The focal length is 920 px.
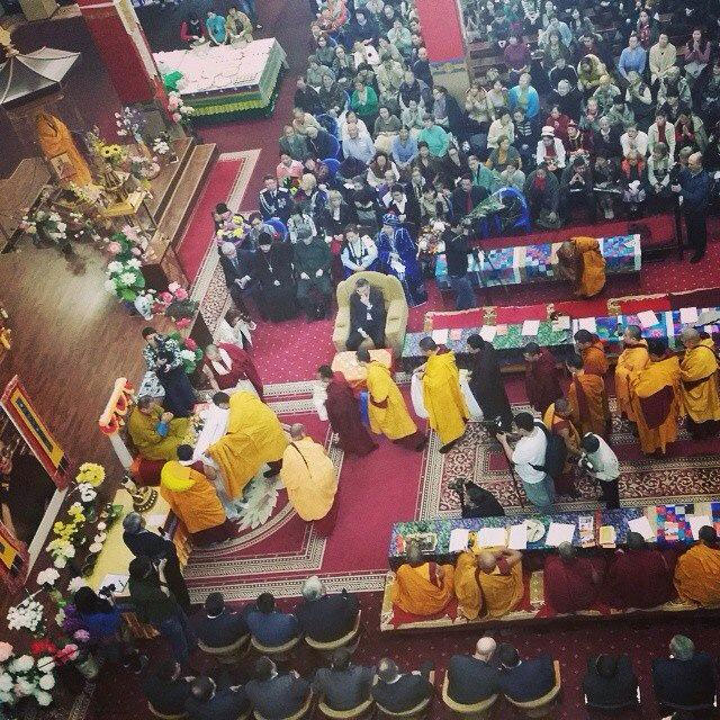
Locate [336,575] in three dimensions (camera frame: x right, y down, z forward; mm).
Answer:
(-240, 2244, 9578)

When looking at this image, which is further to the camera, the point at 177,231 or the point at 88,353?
the point at 177,231

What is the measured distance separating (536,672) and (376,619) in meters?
2.13

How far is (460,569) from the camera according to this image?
328 inches

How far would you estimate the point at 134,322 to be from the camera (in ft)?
42.8

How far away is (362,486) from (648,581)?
3565 mm

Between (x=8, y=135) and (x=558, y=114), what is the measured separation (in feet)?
35.2

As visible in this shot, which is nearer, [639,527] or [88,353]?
[639,527]

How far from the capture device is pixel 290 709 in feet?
25.4

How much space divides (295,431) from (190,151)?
30.3ft

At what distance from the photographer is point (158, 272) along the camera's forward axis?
13320 mm

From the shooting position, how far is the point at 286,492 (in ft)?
34.9

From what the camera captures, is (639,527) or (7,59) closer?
(639,527)

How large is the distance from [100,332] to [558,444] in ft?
22.8

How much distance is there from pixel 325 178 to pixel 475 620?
812 cm

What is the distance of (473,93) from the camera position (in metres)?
14.9

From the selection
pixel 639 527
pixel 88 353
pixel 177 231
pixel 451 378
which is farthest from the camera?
pixel 177 231

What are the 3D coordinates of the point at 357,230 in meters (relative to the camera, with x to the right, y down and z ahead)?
(-0.04, -1.76, 12.47)

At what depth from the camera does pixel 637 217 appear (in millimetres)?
12961

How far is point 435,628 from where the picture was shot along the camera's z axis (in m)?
8.61

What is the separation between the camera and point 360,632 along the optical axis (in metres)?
8.94

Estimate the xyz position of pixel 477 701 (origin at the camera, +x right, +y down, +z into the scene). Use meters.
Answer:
(0.95, 2.76, 7.44)

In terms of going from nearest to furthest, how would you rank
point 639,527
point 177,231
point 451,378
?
1. point 639,527
2. point 451,378
3. point 177,231
